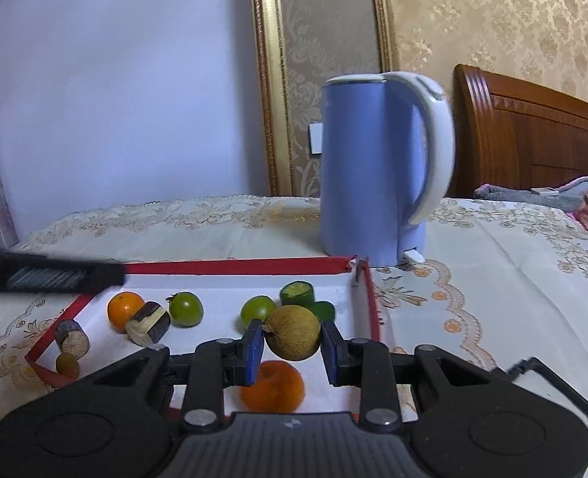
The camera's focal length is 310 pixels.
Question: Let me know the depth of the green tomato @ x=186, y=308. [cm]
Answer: 28 centimeters

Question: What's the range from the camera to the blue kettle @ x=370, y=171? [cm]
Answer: 34 centimeters

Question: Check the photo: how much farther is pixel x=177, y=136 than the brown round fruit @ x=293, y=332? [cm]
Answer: 81 centimeters

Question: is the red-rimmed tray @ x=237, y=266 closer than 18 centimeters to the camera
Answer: no

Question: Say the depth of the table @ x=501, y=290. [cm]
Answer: 30 centimeters

